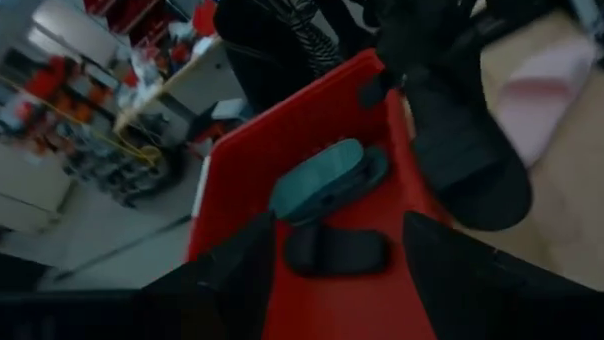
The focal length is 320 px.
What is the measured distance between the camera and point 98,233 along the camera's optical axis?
4148 millimetres

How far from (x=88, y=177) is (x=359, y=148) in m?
3.73

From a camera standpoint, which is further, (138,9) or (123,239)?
(138,9)

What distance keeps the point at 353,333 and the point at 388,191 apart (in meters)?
0.26

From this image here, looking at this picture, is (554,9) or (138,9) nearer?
(554,9)

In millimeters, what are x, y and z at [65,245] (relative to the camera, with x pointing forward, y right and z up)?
(4658, -3366, -1077)

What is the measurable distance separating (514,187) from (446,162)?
0.07 metres

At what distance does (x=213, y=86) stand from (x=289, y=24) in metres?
2.82

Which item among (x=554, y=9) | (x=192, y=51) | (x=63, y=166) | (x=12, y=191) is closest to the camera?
(x=554, y=9)

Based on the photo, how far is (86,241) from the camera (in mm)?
4255

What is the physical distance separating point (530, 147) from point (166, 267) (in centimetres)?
292.6

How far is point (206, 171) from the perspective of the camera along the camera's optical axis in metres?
0.71

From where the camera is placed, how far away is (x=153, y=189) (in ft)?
12.14

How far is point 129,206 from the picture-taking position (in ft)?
12.87

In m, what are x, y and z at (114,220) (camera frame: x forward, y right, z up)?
(4.069, -2.332, -0.630)

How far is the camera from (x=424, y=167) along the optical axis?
0.34m

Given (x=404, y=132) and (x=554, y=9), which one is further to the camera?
(x=554, y=9)

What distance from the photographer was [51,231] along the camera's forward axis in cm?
511.4

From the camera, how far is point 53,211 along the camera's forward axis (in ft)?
15.93

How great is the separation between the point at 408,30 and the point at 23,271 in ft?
18.27

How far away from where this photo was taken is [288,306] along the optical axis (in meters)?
0.64

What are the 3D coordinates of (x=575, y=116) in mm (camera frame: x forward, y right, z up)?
(489, 427, 83)

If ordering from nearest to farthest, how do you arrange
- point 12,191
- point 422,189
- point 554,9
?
point 422,189, point 554,9, point 12,191
